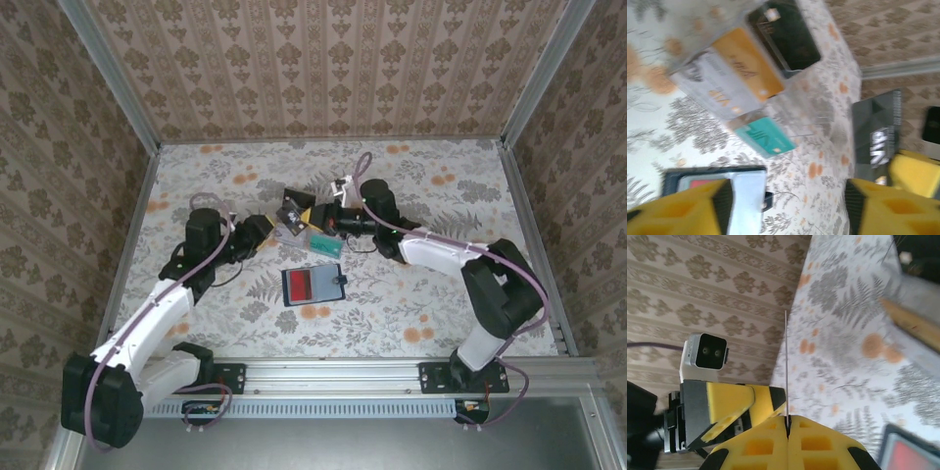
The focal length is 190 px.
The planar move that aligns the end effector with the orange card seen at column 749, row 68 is 41 mm to the left and 29 mm up.
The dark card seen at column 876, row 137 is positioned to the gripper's right.
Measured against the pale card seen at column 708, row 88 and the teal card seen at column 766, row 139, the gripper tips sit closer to the pale card.
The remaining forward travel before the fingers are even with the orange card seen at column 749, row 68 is 141 mm.
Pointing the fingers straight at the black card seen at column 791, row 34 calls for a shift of 4 mm to the right and 63 mm up.
